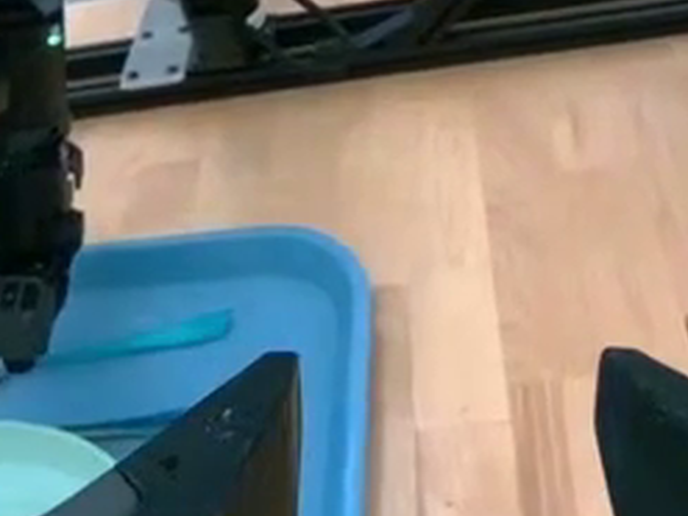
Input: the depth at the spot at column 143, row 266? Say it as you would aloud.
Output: fifty-four centimetres
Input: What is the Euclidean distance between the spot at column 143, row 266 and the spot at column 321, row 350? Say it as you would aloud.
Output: thirteen centimetres
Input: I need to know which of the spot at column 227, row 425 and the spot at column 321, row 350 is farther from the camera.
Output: the spot at column 321, row 350
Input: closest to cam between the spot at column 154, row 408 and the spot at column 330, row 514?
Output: the spot at column 330, row 514
